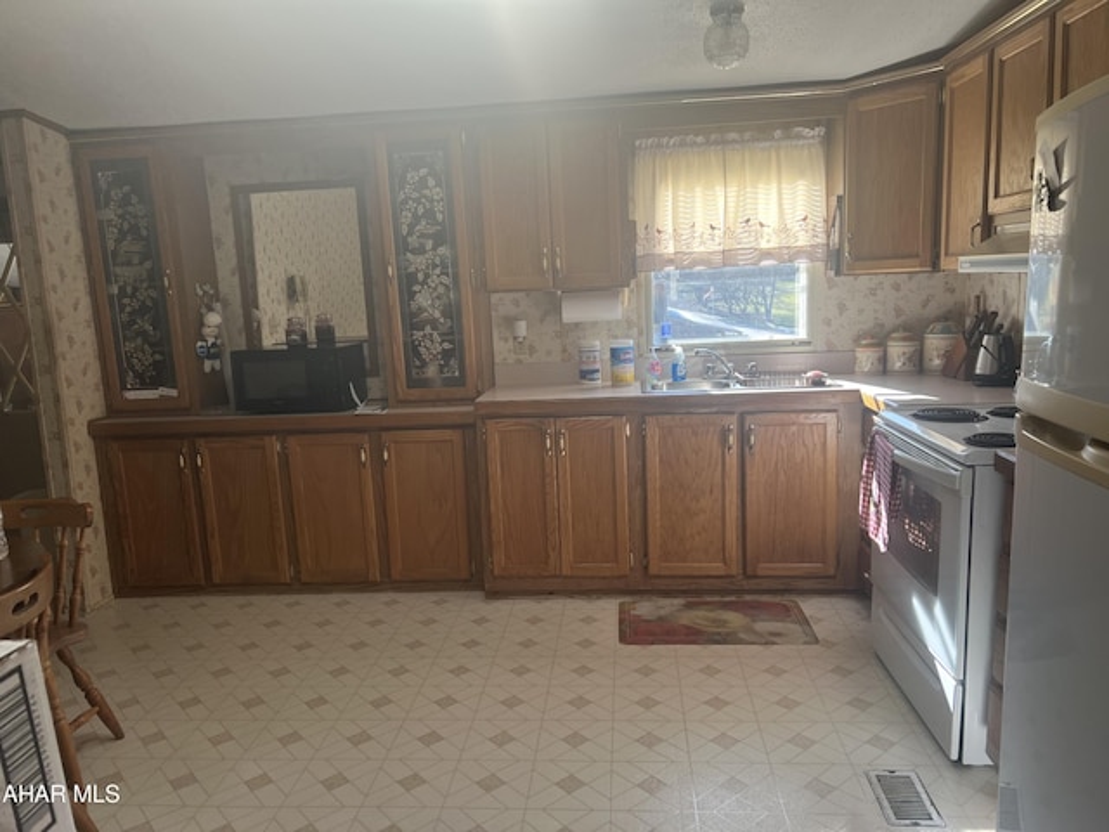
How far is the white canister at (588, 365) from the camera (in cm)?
385.5
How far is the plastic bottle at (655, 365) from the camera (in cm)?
390.0
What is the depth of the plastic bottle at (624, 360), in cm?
383.2
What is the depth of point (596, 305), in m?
3.832
